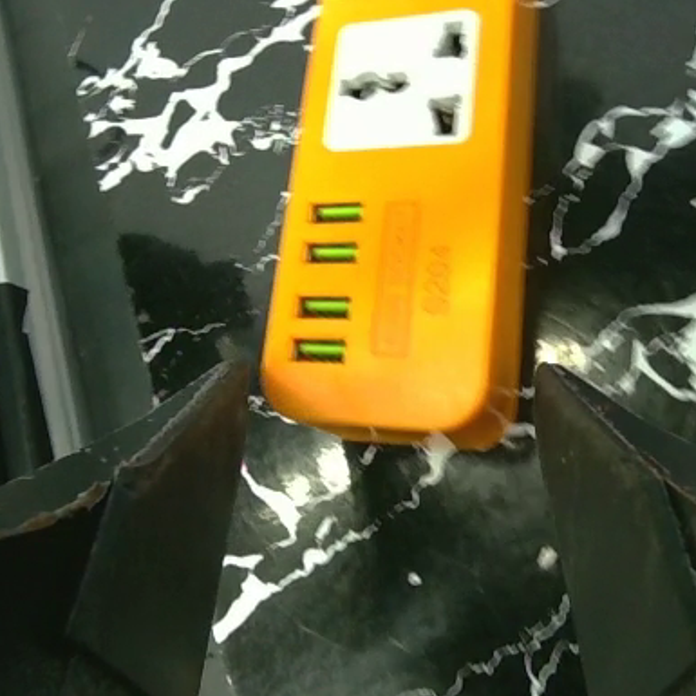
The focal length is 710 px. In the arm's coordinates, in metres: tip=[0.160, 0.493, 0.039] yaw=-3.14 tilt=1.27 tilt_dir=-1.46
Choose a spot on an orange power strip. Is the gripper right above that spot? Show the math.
Orange power strip: at (398, 295)
Going straight down, the gripper lands at: (387, 381)
Offset right in the picture ≈ 0.005 m
Offset up in the picture ≈ 0.016 m
Picture right, in the arm's axes = (cos(yaw), sin(yaw)) = (cos(-3.14), sin(-3.14)) = (-1.000, -0.002)
Picture up, in the arm's axes = (-sin(yaw), cos(yaw)) = (0.002, -1.000)
Move = offset right * picture right + offset up * picture up = 0.005 * (-1.000, -0.002) + 0.016 * (0.002, -1.000) = (-0.005, -0.016) m
Target = tip + move = (0.160, 0.493) + (-0.005, -0.016) = (0.155, 0.477) m
Distance to move = sqrt((-0.005)^2 + (-0.016)^2) = 0.017 m
Lined up (within 0.02 m)? 0.017 < 0.02, so yes
